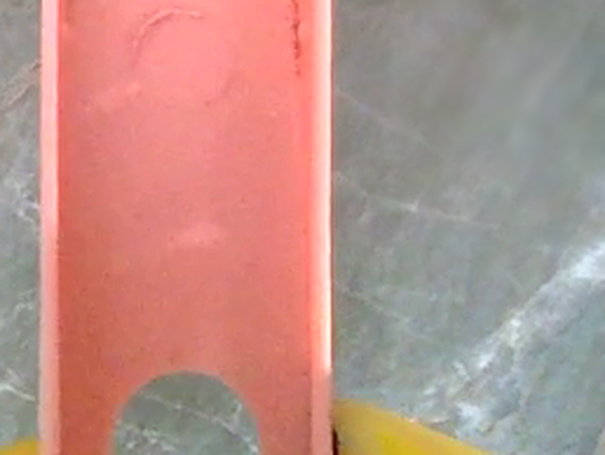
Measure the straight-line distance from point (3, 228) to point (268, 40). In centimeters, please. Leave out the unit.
6.9
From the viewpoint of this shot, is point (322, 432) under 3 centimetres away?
no
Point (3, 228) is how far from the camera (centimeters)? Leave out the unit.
13.5
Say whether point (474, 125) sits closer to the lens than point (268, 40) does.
no
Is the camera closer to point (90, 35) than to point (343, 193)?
yes
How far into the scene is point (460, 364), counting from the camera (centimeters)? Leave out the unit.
14.7
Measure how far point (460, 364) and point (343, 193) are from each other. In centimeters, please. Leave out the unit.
3.2
